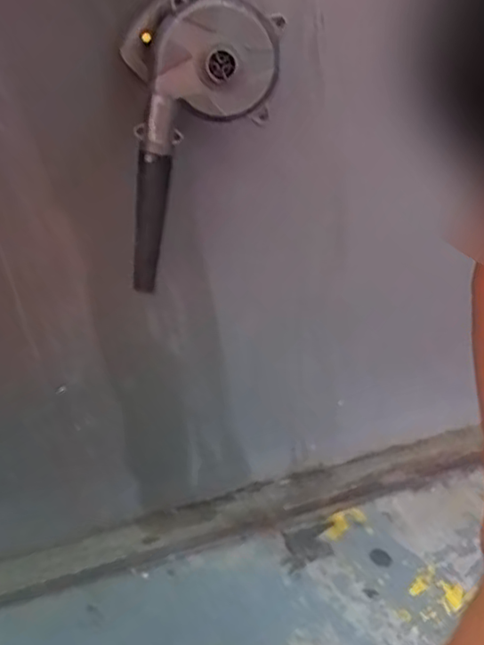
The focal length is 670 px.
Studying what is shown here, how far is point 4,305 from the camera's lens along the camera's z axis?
120.7cm

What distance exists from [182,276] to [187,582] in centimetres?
77.3

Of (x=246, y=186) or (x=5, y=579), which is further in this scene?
(x=5, y=579)

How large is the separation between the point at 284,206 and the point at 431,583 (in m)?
0.904

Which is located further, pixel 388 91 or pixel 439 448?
pixel 439 448

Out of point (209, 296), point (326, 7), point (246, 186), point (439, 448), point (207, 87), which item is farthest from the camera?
point (439, 448)

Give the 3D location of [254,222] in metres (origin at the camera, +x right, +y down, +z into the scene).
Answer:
(0.022, -0.180, 1.203)

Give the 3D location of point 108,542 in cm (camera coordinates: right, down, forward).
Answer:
(-30.8, 51.2, 158.7)

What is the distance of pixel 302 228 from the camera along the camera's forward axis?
51.27 inches

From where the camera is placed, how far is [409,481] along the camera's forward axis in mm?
1710

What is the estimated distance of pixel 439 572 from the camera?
4.909 feet

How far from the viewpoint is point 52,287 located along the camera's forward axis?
129.4 centimetres

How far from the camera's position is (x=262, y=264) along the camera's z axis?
129.7cm

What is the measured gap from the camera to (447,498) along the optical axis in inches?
64.67

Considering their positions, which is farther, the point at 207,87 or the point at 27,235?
the point at 27,235

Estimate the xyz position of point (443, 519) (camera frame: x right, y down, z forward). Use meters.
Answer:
(0.487, 0.475, 1.606)

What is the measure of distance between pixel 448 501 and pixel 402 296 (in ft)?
1.725

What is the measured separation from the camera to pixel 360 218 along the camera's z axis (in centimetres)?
138.8

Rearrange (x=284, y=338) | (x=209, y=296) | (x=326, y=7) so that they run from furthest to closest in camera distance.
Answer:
(x=284, y=338) → (x=209, y=296) → (x=326, y=7)

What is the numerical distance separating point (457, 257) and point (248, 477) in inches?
29.08

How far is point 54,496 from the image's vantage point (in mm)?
1503

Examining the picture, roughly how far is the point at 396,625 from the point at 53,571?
767mm

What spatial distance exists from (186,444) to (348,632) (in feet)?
1.753
